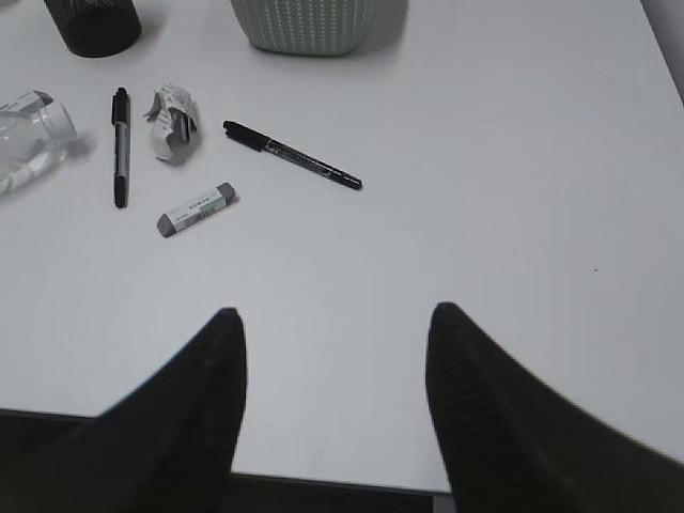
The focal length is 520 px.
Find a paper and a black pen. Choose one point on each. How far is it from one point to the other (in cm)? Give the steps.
Paper: pixel (172, 102), depth ≈ 42.6 cm
Black pen: pixel (258, 141), depth ≈ 45.3 cm
Difference across the image ≈ 7.0 cm
Depth difference = 45.3 - 42.6 = 2.7 cm
Total distance = sqrt(difference across the image^2 + depth difference^2) = sqrt(7.0^2 + 2.7^2) = 7.5 cm
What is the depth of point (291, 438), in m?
0.32
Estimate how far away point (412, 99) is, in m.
0.49
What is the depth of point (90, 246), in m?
0.40
